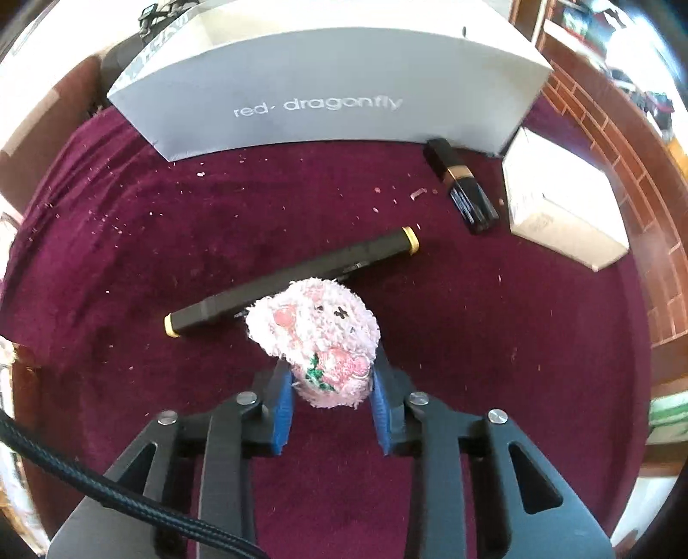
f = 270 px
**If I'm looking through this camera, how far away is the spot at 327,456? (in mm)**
About 100 millimetres

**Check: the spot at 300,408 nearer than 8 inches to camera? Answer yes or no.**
Yes

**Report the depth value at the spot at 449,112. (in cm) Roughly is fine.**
About 12 centimetres

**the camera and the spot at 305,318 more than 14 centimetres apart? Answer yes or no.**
No

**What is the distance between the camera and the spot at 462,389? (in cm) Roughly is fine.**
About 11 centimetres

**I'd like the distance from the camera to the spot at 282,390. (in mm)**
About 82 millimetres

